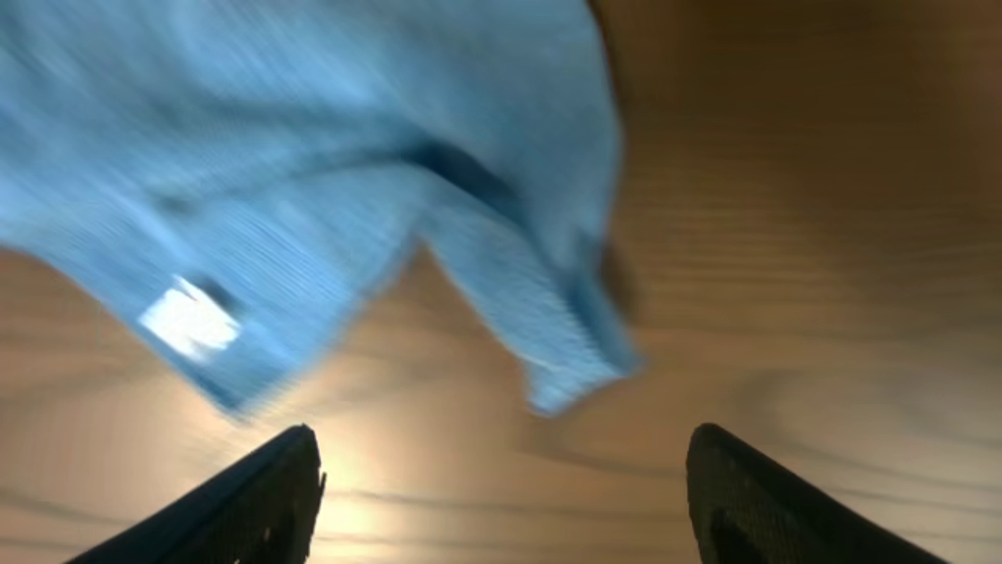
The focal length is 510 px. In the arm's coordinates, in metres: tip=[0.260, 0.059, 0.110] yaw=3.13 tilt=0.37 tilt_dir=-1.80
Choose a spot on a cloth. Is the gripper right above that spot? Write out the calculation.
Cloth: pixel (252, 141)
Where the gripper would land: (472, 343)
Offset right in the image ≈ -0.077 m
Offset up in the image ≈ 0.077 m
Image right, in the arm's axes = (cos(yaw), sin(yaw)) = (cos(3.13), sin(3.13)) = (-1.000, 0.012)
Image up, in the arm's axes = (-sin(yaw), cos(yaw)) = (-0.012, -1.000)
Move = offset right · image right + offset up · image up = -0.077 · (-1.000, 0.012) + 0.077 · (-0.012, -1.000) = (0.076, -0.078) m
Goal = tip + move = (0.260, 0.059) + (0.076, -0.078) = (0.336, -0.019) m
Length of the move = √(0.076² + (-0.078)²) = 0.109 m
Lined up (within 0.02 m)? 0.109 ≥ 0.02, so no
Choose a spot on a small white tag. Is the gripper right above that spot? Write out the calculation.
Small white tag: pixel (185, 318)
Where the gripper would land: (472, 343)
Offset right in the image ≈ -0.114 m
Offset up in the image ≈ 0.012 m
Image right, in the arm's axes = (cos(yaw), sin(yaw)) = (cos(3.13), sin(3.13)) = (-1.000, 0.012)
Image up, in the arm's axes = (-sin(yaw), cos(yaw)) = (-0.012, -1.000)
Move = offset right · image right + offset up · image up = -0.114 · (-1.000, 0.012) + 0.012 · (-0.012, -1.000) = (0.114, -0.013) m
Goal = tip + move = (0.260, 0.059) + (0.114, -0.013) = (0.374, 0.046) m
Length of the move = √(0.114² + (-0.013)²) = 0.115 m
Lined up (within 0.02 m)? 0.115 ≥ 0.02, so no
